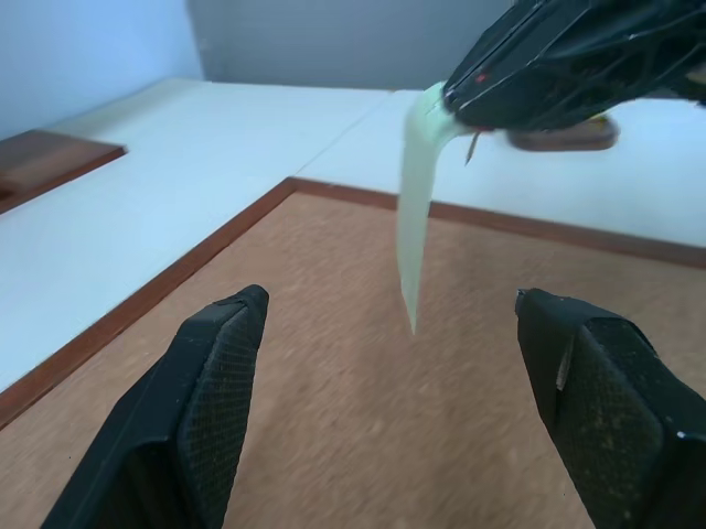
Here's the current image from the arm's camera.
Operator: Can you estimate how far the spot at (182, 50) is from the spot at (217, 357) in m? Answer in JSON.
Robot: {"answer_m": 0.821}
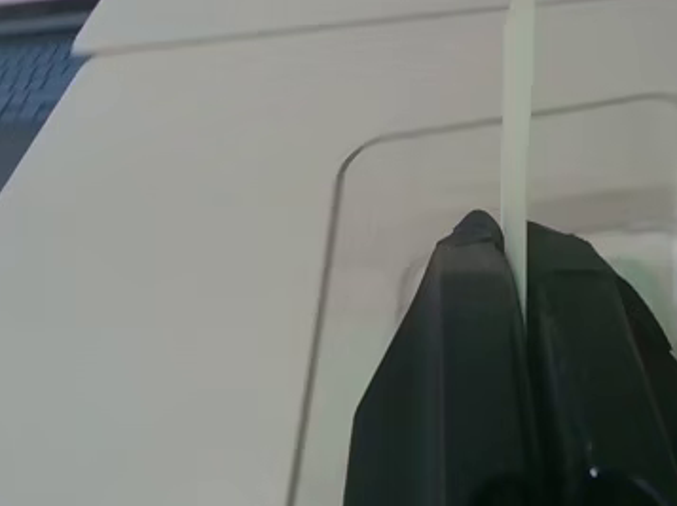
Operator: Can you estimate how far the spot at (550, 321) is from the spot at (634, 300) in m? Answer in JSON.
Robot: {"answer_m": 0.012}
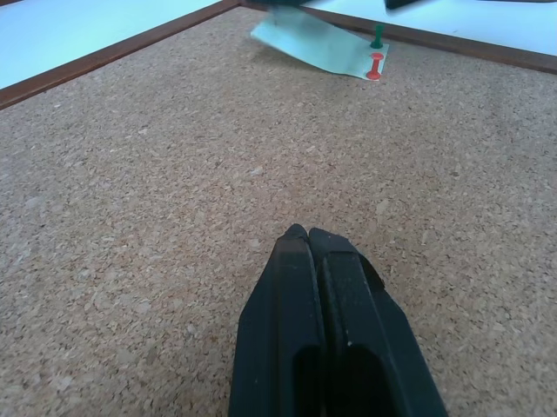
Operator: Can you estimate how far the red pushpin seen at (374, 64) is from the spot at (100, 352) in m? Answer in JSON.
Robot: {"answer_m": 0.178}
